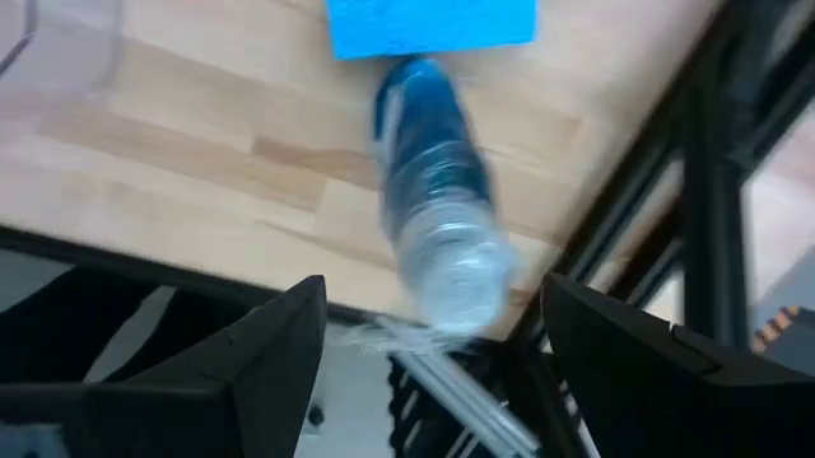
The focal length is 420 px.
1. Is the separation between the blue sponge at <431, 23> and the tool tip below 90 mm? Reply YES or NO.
NO
